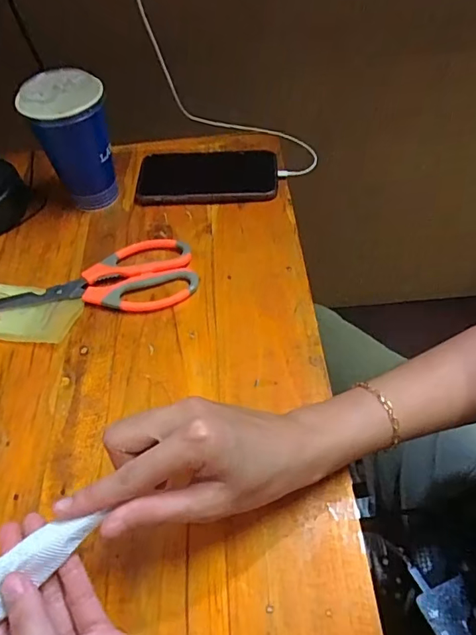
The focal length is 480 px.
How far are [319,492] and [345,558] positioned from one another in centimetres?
4.2

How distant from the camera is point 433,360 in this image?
351mm

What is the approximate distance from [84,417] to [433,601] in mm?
290

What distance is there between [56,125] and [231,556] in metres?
0.38

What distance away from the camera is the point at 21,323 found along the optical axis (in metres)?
0.42

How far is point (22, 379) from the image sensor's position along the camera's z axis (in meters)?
0.40

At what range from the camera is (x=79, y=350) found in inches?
16.14

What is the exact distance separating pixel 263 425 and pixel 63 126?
1.061 ft

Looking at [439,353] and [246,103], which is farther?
[246,103]

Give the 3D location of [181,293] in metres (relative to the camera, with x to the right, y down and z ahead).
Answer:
(-0.051, -0.022, 0.435)

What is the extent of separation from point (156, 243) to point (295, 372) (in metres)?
0.19

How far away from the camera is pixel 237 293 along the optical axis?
43.8 cm

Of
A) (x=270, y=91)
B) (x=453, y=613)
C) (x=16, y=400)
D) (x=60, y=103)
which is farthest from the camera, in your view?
(x=270, y=91)

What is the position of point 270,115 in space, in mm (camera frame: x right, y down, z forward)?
(37, -230, 547)

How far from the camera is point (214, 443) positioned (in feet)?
0.82

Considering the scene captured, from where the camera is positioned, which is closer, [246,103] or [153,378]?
[153,378]

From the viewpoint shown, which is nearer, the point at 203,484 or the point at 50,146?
the point at 203,484

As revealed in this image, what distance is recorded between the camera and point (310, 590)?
11.43 inches

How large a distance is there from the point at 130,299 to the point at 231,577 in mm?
243

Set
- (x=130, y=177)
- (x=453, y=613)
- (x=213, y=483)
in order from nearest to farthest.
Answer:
(x=213, y=483) < (x=453, y=613) < (x=130, y=177)

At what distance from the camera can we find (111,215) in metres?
0.51

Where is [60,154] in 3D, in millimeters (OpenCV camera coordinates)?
(-171, -157, 463)

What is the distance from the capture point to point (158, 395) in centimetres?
38.2
